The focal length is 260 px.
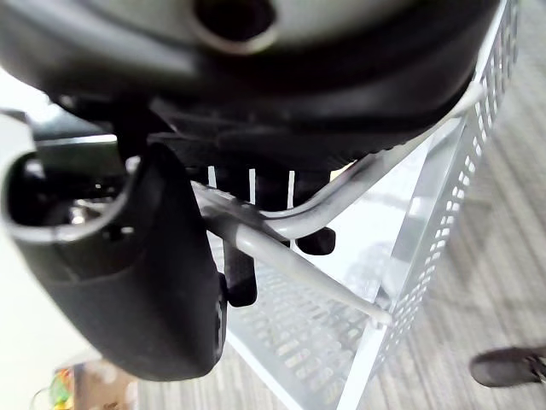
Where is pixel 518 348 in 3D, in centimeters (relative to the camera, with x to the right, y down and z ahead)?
(49.1, 28.6, 51.4)

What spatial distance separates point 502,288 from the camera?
54.2 centimetres

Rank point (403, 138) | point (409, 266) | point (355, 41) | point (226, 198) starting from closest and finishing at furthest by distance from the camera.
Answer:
point (355, 41), point (403, 138), point (226, 198), point (409, 266)

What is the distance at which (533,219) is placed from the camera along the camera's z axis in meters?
0.520

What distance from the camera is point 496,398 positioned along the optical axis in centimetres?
53.1

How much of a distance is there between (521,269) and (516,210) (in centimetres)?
12.3

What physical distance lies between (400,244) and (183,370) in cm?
14.1

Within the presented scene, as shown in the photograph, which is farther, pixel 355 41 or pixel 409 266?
pixel 409 266

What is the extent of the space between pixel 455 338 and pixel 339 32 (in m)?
0.753

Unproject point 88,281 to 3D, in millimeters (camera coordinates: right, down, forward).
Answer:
(-32, 12, 44)

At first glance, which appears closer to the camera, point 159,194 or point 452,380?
point 159,194

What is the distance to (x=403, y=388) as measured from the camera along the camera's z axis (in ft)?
2.144

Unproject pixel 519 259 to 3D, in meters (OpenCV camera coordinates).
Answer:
(0.503, 0.105, 0.530)

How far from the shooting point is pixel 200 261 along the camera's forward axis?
0.216 ft

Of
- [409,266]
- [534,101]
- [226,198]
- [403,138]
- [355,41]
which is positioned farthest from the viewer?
[534,101]

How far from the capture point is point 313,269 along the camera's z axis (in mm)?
92

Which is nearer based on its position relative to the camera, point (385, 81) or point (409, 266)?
point (385, 81)

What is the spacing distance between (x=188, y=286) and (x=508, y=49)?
0.234m

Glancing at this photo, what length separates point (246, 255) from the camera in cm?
10.8

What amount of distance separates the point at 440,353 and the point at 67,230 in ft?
2.561

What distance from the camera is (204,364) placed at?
0.076m

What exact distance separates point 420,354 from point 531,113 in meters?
0.603

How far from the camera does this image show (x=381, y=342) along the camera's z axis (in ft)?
0.595
